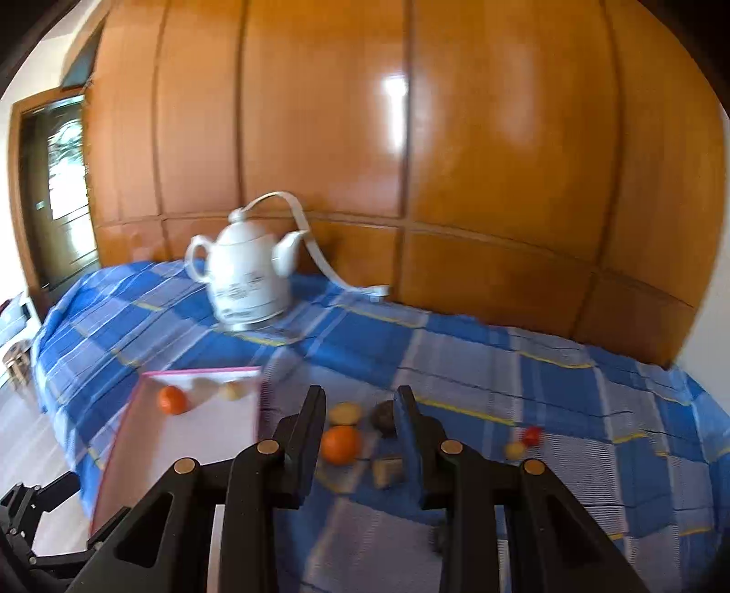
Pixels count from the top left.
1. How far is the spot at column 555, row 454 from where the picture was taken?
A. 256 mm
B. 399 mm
A
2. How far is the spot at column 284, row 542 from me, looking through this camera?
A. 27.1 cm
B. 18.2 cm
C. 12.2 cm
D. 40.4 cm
B
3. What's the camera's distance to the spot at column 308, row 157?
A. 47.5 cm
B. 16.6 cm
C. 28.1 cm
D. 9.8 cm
A
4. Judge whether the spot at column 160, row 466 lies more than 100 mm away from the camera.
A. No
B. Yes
B
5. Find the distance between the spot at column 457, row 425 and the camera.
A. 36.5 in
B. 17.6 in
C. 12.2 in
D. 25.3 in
C
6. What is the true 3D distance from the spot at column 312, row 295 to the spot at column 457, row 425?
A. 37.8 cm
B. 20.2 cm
A
